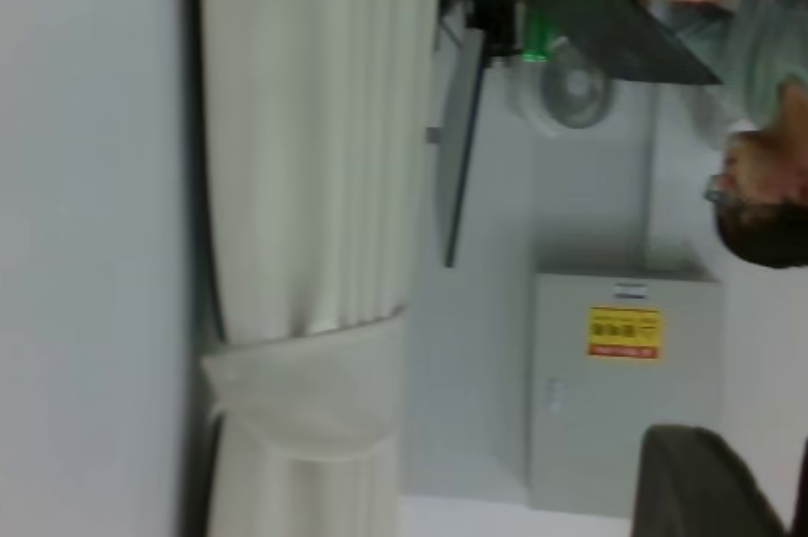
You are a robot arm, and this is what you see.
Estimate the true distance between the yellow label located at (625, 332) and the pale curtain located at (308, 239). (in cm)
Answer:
approx 289.0 cm
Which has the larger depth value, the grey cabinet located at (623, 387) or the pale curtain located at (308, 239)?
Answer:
That's the grey cabinet.
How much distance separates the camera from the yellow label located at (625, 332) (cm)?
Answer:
The camera is 353.2 cm from the yellow label located at (625, 332).
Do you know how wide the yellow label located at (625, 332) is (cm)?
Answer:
I'd estimate 17.0 cm.
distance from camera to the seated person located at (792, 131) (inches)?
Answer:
I'd estimate 83.9 in.
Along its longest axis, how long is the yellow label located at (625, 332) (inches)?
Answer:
Approximately 9.5 in.
